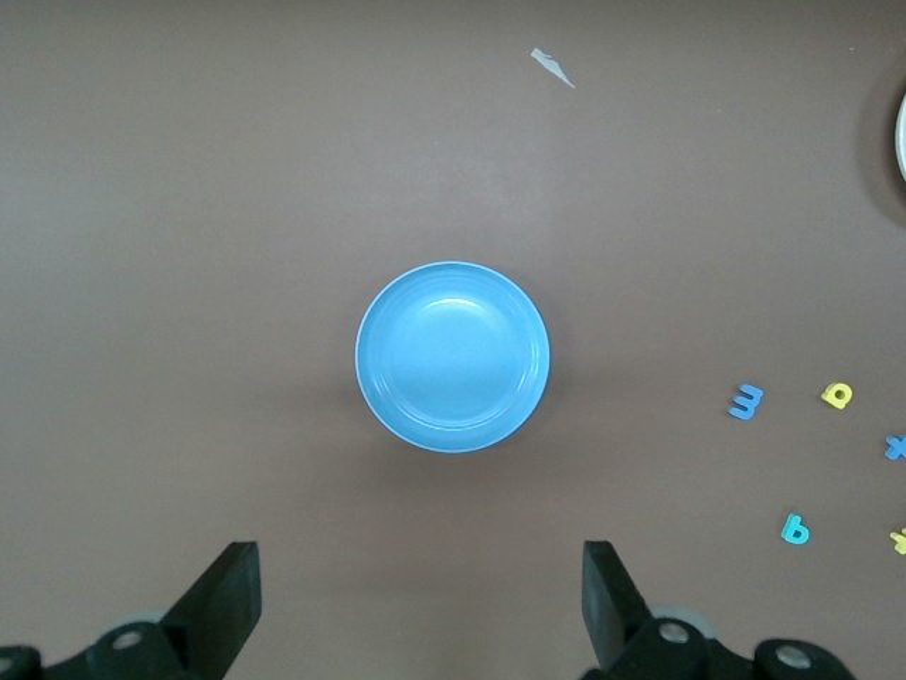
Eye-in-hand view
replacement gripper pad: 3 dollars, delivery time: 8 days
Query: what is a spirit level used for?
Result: it's used to check whether a surface is perfectly horizontal or vertical.
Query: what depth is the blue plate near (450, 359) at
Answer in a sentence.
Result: I'd say 0.579 metres.
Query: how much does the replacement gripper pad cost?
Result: it costs 3 dollars.
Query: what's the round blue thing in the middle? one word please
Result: plate
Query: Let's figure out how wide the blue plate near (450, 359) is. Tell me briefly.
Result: Something like 0.199 metres.
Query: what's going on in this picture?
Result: a blue plate sits on a plain grey-brown surface, with a few small colourful letter shapes off to the right and two black gripper fingers at the bottom.
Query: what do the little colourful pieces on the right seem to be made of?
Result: they look like they're made of plastic or foam.
